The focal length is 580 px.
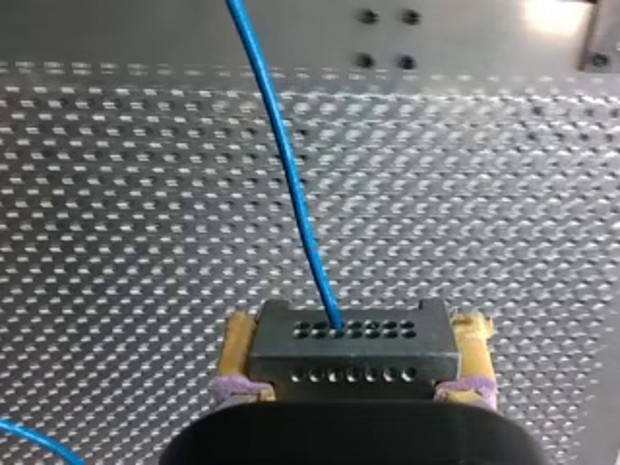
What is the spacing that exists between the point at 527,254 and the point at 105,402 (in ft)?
1.362

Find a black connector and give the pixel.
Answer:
[349,340]

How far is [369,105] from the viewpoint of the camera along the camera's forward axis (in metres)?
0.443

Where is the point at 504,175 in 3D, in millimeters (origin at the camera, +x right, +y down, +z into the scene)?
(157, -46, 462)

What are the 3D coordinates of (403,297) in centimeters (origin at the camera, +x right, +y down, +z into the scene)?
(8.4, 5.8, 51.3)

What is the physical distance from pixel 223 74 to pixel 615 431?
1.667 ft

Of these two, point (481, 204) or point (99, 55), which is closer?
point (99, 55)

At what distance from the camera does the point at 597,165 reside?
0.457 metres

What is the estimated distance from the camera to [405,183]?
18.51 inches

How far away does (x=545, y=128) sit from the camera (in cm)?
44.6

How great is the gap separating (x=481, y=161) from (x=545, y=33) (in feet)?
0.337

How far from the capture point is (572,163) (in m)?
0.457

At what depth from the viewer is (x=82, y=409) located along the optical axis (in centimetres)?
57.4

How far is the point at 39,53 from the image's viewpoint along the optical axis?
1.430 feet

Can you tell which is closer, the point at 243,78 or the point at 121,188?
the point at 243,78

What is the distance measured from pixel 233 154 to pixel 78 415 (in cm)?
31.0

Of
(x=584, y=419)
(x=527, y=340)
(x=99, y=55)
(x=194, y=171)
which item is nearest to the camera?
(x=99, y=55)

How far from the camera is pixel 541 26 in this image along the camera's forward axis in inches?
16.33
